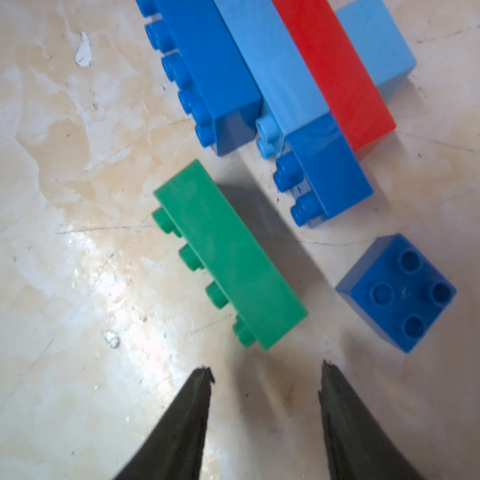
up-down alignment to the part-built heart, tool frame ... up 0.095 m
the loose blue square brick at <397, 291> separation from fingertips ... 0.062 m
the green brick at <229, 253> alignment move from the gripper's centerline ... left 0.013 m, then up 0.040 m
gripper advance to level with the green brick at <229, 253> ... 0.021 m
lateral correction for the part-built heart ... right 0.007 m
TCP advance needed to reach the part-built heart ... 0.054 m
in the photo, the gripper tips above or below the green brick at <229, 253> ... below
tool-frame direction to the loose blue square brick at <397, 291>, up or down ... up
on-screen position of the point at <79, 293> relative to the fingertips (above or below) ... above
